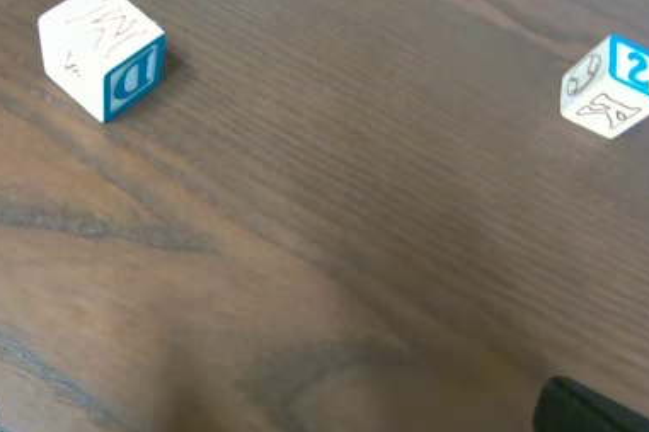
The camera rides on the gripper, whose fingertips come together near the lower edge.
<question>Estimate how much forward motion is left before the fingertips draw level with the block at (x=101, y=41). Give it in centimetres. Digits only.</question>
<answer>11.2</answer>
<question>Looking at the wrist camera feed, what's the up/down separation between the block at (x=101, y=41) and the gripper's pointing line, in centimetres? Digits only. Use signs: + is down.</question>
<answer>-5.0</answer>
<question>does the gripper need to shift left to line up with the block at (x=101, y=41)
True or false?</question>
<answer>True</answer>
